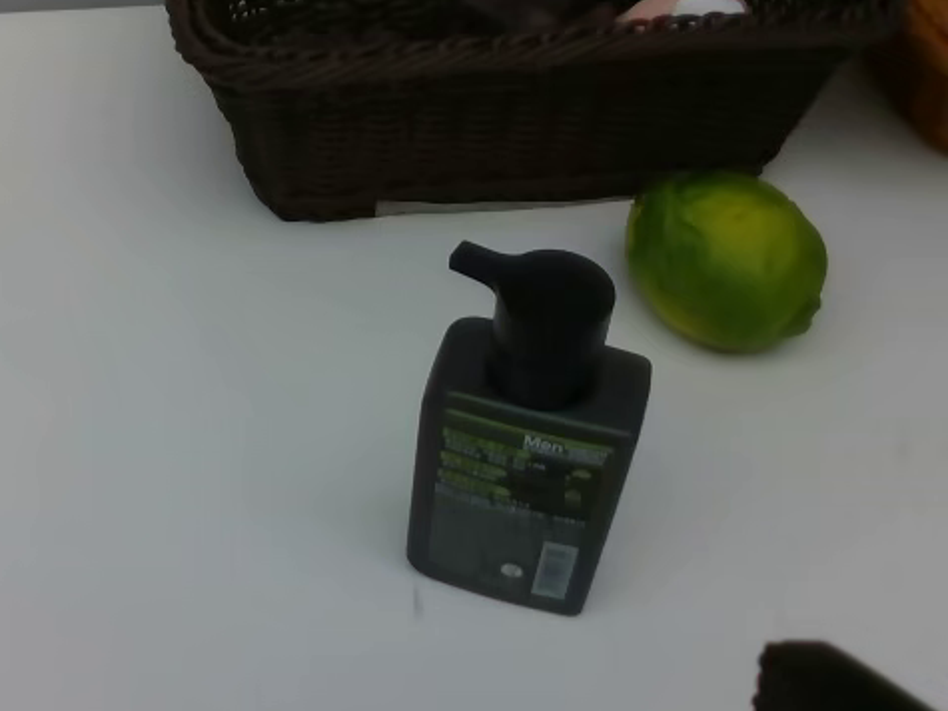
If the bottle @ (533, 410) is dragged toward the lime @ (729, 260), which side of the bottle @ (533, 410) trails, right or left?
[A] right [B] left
B
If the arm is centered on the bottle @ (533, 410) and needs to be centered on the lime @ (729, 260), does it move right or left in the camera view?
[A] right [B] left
A
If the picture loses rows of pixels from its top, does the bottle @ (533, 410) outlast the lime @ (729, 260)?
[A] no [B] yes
B
